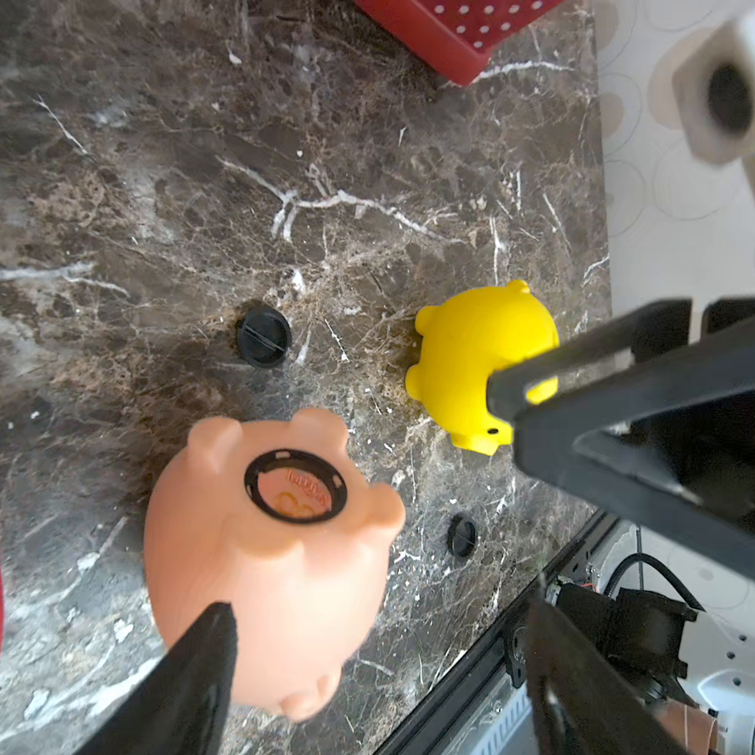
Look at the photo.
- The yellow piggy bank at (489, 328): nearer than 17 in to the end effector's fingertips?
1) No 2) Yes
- 2)
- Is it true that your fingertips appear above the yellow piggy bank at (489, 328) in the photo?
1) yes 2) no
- 2)
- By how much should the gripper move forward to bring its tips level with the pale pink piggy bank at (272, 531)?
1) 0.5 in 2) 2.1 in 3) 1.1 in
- 2)
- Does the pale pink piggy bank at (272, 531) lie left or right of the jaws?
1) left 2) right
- 1)
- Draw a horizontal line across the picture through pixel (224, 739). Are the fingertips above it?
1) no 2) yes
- 2)
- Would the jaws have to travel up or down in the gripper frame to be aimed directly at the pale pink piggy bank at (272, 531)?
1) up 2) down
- 2)
